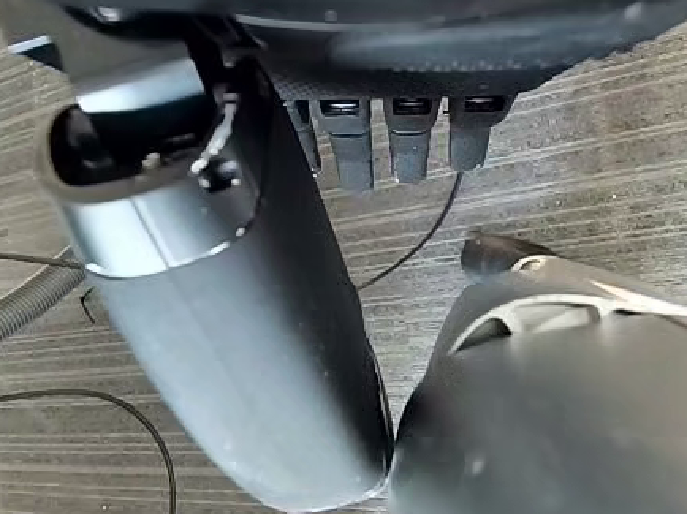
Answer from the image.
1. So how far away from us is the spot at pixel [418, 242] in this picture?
About 59.9 centimeters from the camera.
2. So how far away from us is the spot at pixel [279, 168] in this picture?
About 6.7 centimeters from the camera.
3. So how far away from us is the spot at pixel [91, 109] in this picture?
About 5.9 centimeters from the camera.
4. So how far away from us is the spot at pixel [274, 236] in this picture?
About 6.6 centimeters from the camera.
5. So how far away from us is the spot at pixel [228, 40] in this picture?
About 6.3 centimeters from the camera.
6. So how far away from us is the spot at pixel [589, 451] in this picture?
About 7.6 centimeters from the camera.
